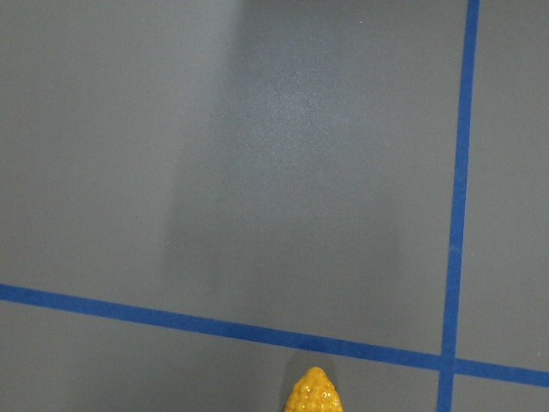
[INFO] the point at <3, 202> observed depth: 10.4 inches
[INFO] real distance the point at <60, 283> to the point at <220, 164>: 5.1 inches
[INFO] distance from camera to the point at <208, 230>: 10.6 inches
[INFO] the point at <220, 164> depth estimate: 10.9 inches
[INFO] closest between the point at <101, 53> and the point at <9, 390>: the point at <9, 390>
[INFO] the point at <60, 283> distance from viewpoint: 10.1 inches
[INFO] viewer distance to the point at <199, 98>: 11.2 inches
